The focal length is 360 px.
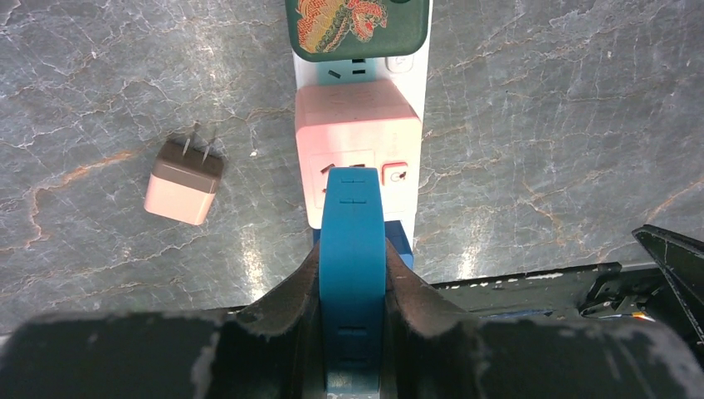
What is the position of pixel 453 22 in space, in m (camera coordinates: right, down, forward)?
(0.062, -0.114, 0.230)

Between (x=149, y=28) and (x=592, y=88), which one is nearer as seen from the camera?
(x=149, y=28)

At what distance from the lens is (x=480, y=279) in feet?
1.252

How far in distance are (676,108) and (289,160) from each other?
32.2 cm

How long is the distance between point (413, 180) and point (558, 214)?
23.4 centimetres

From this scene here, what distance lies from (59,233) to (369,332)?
284 millimetres

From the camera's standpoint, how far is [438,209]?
0.317 meters

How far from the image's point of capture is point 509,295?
0.406 m

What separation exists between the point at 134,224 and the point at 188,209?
64 mm

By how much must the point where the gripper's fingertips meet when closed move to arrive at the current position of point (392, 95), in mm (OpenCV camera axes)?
(20, -73, 38)

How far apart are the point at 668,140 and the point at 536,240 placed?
14.2cm

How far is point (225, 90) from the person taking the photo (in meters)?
0.230

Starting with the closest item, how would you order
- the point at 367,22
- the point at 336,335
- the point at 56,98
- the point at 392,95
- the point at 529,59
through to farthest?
the point at 336,335 < the point at 367,22 < the point at 392,95 < the point at 56,98 < the point at 529,59

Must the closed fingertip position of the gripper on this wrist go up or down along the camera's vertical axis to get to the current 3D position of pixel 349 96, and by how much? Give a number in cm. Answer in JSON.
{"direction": "up", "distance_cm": 7.3}

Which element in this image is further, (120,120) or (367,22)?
(120,120)

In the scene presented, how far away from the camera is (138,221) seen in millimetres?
273

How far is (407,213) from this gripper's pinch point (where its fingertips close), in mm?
54

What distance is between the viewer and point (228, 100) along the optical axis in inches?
9.19

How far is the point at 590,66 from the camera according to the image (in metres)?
0.263

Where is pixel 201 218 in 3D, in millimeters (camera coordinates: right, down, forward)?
(-110, 12, 251)

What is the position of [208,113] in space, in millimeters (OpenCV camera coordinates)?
(-98, -57, 236)

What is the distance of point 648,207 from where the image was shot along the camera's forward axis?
1.189ft

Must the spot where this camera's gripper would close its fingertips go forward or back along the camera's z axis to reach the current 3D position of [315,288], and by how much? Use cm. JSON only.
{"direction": "back", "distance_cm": 5.1}

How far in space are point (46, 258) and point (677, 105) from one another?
0.524 m

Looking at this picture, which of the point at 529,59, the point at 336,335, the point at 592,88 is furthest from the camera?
the point at 592,88

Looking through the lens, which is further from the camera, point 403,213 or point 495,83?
point 495,83

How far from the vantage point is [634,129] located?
303 millimetres
